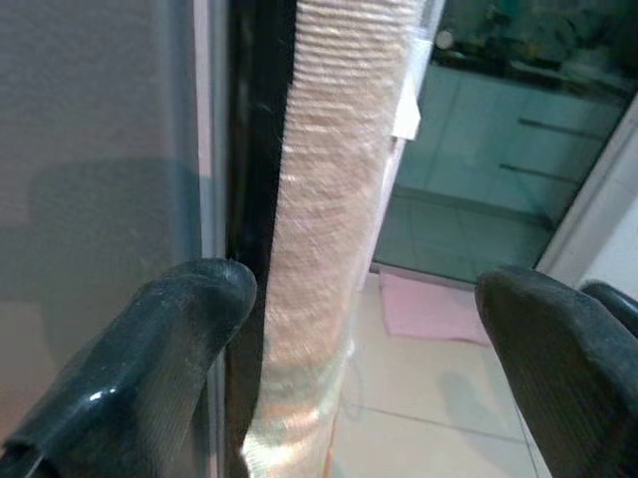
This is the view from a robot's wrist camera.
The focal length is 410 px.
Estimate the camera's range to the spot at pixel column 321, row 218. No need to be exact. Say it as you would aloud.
ten centimetres
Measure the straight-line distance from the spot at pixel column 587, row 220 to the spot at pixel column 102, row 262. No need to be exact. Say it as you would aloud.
one hundred twenty-three centimetres
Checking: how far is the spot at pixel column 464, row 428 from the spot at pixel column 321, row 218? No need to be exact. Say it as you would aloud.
one hundred eight centimetres
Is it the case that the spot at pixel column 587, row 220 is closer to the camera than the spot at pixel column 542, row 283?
no
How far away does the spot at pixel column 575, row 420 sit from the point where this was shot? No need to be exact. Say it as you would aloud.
seven centimetres
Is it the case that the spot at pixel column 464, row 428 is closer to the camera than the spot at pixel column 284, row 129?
no
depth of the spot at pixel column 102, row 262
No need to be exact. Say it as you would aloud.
eleven centimetres
